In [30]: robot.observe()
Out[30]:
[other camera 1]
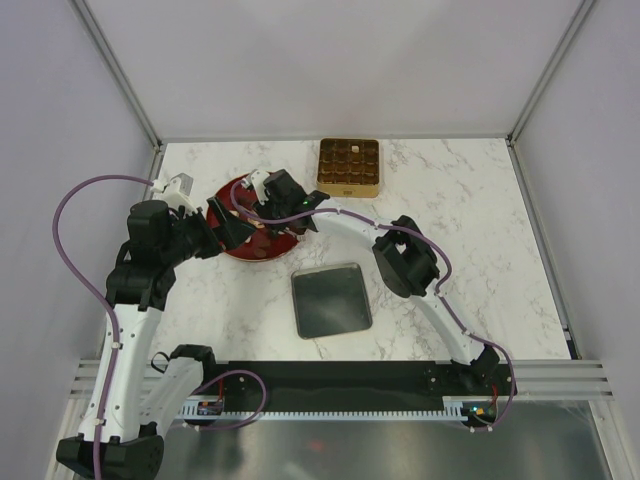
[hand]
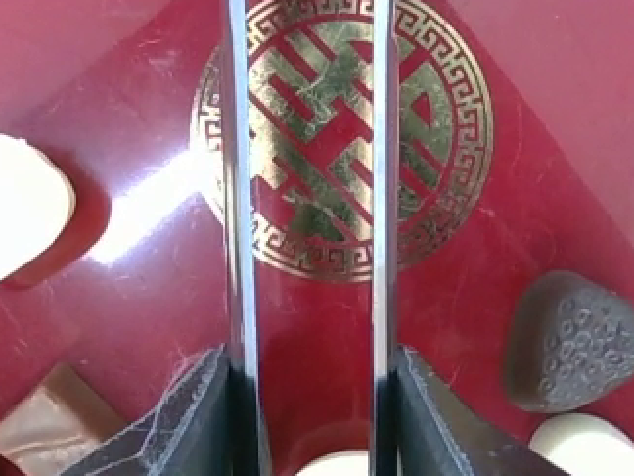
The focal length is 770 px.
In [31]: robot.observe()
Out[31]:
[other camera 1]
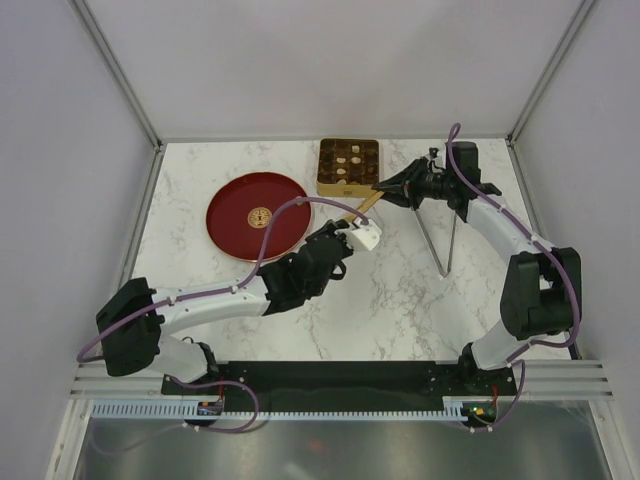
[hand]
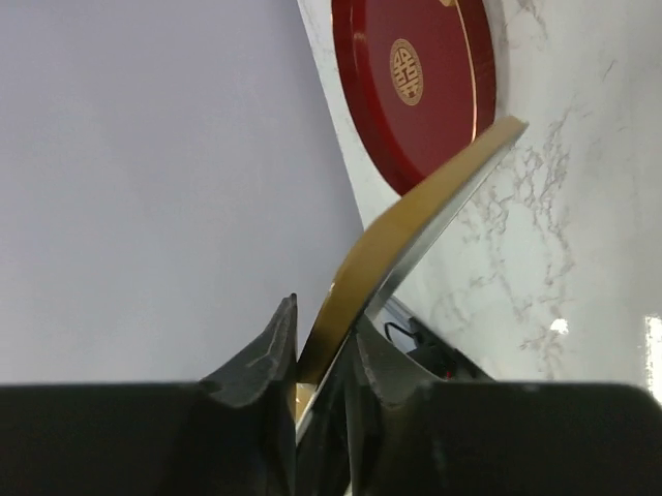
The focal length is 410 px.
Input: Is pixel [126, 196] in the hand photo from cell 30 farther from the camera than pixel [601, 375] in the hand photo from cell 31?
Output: no
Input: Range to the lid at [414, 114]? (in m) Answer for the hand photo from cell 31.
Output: around 0.460 m
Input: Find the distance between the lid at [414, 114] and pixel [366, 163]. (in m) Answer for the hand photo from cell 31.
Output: around 0.224 m
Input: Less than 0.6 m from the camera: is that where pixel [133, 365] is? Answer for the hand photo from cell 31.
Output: no
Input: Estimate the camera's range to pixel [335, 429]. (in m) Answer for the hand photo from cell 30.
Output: around 0.178 m
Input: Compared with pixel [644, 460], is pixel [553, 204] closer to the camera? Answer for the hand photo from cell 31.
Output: no
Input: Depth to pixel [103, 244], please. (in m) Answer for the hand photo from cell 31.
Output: around 0.771 m
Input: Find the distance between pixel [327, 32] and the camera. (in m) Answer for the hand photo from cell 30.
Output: around 0.180 m
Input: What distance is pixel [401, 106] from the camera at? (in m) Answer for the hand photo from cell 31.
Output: around 0.484 m
